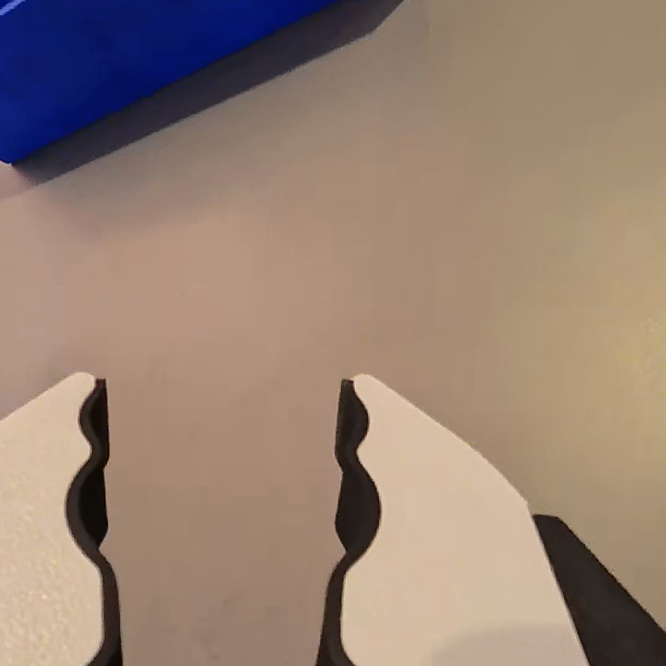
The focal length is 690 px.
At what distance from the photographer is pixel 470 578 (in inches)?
3.25

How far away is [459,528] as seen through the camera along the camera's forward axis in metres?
0.09

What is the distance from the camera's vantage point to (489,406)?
0.30m

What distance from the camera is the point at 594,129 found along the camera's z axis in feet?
1.05

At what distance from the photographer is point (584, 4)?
338 millimetres

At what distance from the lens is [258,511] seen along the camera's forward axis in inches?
12.86

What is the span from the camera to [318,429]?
327 millimetres

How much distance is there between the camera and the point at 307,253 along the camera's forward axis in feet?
1.17

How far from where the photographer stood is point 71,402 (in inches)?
4.29
